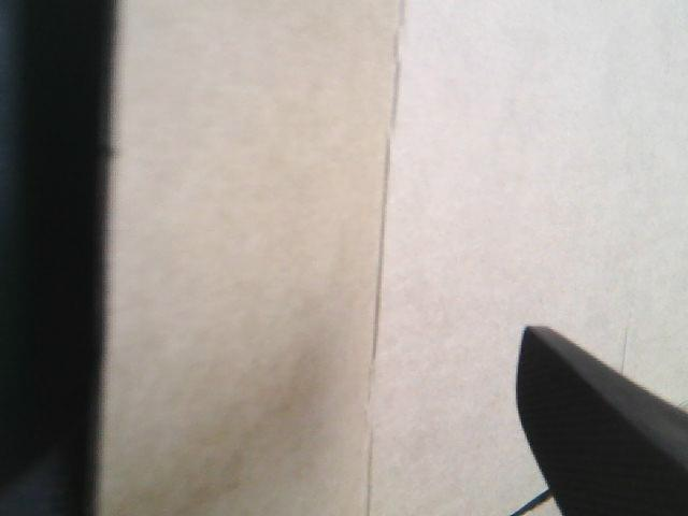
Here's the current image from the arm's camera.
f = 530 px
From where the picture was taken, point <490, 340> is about 20.4 centimetres away.
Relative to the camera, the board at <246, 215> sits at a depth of 12.9 centimetres.
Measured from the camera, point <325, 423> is 15.4 centimetres away.
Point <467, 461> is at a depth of 20.8 centimetres.
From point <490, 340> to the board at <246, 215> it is 11.9 centimetres.
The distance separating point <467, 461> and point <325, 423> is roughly 8.4 centimetres.
